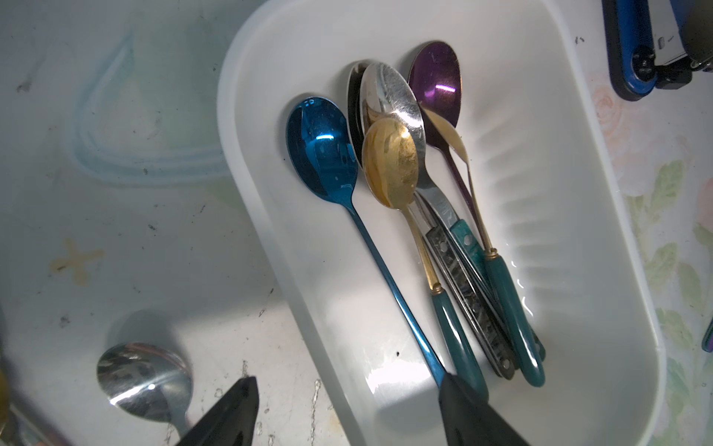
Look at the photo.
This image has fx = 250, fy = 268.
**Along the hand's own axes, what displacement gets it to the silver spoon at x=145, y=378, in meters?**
left: 0.098 meters / down: 0.024 meters / forward: 0.015 meters

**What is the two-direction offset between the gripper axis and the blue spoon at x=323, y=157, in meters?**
left: 0.015 meters / up: 0.062 meters

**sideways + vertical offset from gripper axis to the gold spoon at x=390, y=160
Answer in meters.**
right: 0.021 meters / up: 0.060 meters

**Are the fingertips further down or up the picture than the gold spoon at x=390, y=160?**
down

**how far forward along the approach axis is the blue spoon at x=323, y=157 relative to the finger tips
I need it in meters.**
0.074 meters

